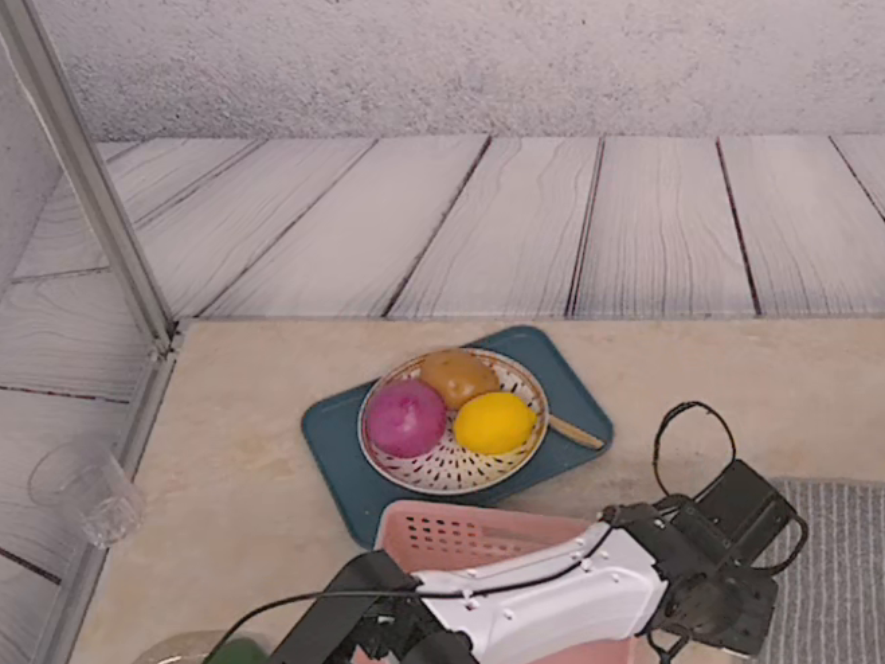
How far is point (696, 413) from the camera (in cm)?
76.3
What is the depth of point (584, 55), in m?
1.01
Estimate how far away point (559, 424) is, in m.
1.13
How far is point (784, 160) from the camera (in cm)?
109.9
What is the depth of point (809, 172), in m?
1.12
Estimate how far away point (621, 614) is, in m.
0.64
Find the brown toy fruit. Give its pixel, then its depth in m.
(459, 377), 1.110 m
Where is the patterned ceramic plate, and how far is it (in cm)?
(447, 469), 108.4 cm
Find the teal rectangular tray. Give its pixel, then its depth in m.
(564, 395), 1.154 m
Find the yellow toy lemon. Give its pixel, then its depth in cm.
(490, 422), 108.3 cm
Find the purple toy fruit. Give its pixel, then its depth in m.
(403, 417), 1.057 m
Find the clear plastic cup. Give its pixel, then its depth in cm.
(86, 480), 104.8 cm
